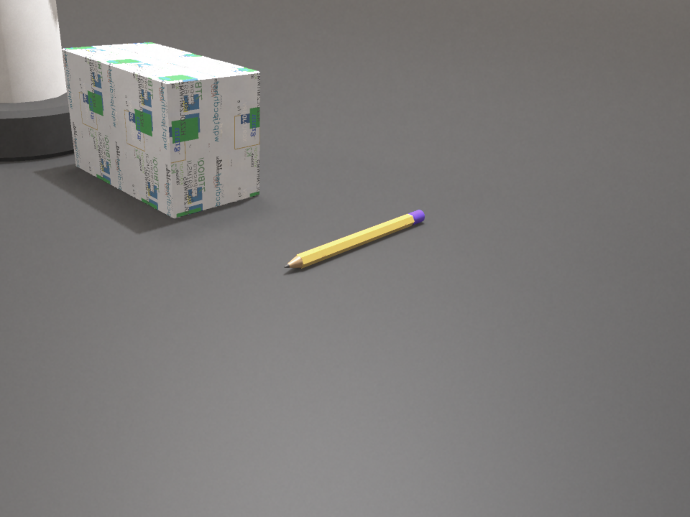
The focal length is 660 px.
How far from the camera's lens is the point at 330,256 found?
1.156 feet

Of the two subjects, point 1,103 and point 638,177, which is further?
point 638,177

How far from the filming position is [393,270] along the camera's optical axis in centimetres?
34.5

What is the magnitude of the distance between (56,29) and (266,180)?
0.191m

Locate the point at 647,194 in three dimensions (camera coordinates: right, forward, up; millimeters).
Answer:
(220, 480, 46)

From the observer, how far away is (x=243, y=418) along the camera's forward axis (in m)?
0.233

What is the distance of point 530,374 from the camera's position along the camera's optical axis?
0.880ft

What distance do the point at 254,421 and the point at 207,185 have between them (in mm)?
198

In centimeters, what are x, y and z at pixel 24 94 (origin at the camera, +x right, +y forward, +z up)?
(-22.5, 46.5, 11.5)

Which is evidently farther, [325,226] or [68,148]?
[68,148]

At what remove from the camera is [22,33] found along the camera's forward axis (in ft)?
1.475

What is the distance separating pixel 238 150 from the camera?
0.403m

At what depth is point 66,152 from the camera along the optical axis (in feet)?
1.558

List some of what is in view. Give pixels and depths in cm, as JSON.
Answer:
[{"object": "box", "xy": [165, 124], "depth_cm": 36.3}]

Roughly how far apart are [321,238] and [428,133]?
0.837 ft

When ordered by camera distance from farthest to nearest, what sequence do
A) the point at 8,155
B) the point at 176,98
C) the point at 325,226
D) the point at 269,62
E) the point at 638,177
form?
1. the point at 269,62
2. the point at 638,177
3. the point at 8,155
4. the point at 325,226
5. the point at 176,98

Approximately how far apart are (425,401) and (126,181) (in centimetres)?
25.5

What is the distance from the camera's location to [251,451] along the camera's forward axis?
21.9cm
